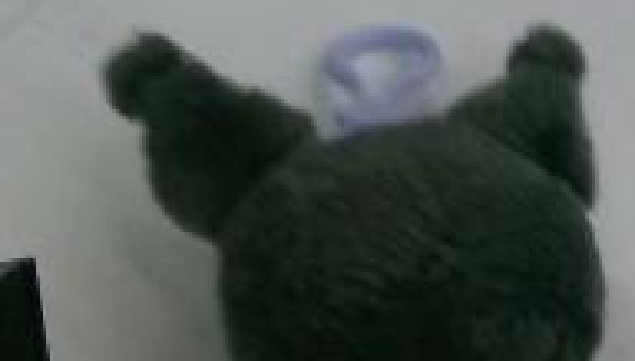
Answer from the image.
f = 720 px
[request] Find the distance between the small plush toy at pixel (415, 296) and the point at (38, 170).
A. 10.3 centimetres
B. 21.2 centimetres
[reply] A
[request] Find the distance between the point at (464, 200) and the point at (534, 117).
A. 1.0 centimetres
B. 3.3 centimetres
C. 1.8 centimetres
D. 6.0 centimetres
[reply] B
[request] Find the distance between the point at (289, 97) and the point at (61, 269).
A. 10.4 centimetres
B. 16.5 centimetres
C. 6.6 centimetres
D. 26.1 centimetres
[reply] C
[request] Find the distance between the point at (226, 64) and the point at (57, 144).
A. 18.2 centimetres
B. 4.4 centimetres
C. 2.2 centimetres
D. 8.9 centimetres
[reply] B
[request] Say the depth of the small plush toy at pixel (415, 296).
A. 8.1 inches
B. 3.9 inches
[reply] B
